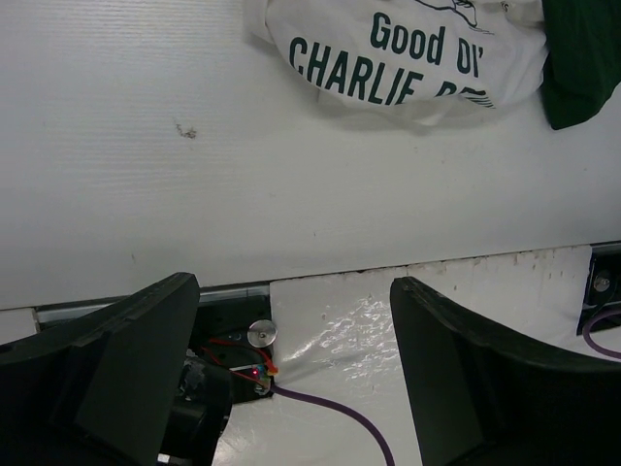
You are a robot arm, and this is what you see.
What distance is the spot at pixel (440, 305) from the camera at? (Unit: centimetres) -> 10.7 cm from the camera.
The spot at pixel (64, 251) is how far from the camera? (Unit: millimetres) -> Maybe 314 mm.
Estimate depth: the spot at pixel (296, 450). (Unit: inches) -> Roughly 16.8 in.
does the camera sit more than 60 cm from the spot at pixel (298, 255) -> No.
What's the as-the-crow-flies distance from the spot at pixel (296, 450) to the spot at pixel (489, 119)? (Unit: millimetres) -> They're about 416 mm apart.
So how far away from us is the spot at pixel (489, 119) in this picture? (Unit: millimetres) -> 388 mm from the camera.
